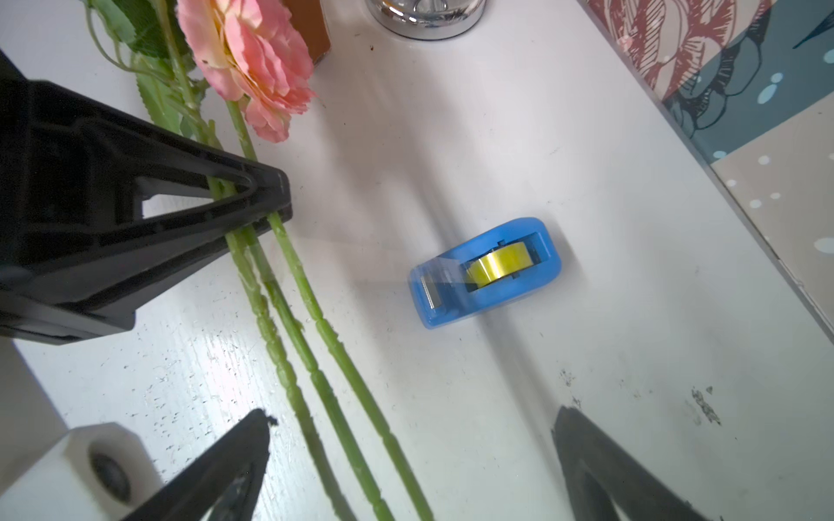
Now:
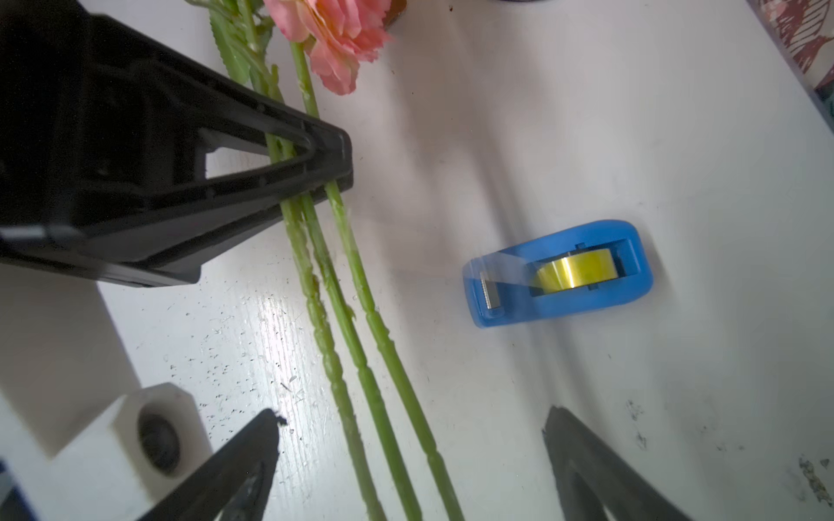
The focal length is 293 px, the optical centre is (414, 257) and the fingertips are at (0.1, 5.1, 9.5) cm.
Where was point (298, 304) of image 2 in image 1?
[250, 336]
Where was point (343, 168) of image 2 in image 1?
[283, 200]
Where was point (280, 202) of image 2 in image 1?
[225, 234]
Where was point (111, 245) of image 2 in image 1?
[52, 286]
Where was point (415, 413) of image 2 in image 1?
[370, 405]
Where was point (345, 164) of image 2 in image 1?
[284, 197]
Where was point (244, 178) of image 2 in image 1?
[189, 215]
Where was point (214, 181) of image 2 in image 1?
[159, 218]
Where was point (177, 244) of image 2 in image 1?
[121, 281]
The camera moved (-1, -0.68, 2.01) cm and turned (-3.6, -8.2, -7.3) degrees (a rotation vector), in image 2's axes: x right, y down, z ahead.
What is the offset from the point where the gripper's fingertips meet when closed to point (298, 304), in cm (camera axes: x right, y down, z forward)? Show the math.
In image 1: (250, 336)
Lens distortion: small
Corrected for the turn = (250, 336) rotated by (3.6, 8.2, 7.3) degrees = (296, 295)
Shift in y = 295 - 304 = -9 px, too small to triangulate
Estimated depth ~ 25.3 cm
Right of the camera ~ -10.1 cm
Down from the camera ~ 3.8 cm
Offset = (right, down, depth) - fingertips = (-10.1, 3.8, 25.3) - (0.1, 5.1, 9.5) = (-10.2, -1.3, 15.8) cm
Would the fingertips close on that exact spot? no
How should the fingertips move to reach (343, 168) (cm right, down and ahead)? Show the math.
In image 1: (283, 200)
Lens distortion: small, but non-square pixels can throw off triangulation
Estimated depth ~ 11.0 cm
Right of the camera ~ -2.7 cm
Down from the camera ~ -3.1 cm
Offset = (right, down, depth) - fingertips = (-2.7, -3.1, 11.0) - (0.1, 5.1, 9.5) = (-2.8, -8.2, 1.5) cm
Would the fingertips close on that exact spot? no
